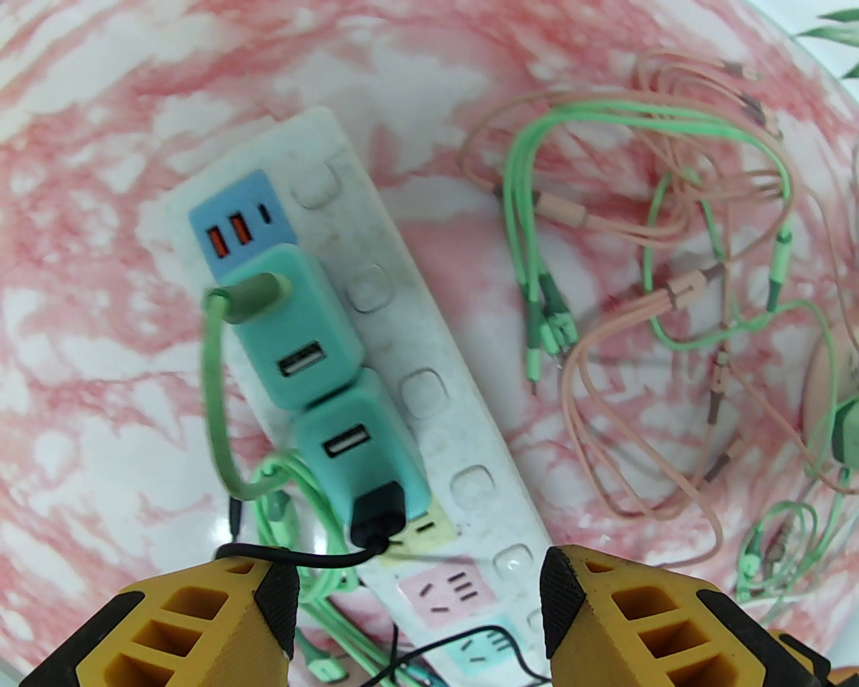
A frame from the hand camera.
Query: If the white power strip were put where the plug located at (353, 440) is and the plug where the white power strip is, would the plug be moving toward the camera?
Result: no
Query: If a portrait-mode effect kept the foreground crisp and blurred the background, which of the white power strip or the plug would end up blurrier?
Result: the white power strip
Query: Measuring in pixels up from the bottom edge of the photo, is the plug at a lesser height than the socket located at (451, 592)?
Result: no
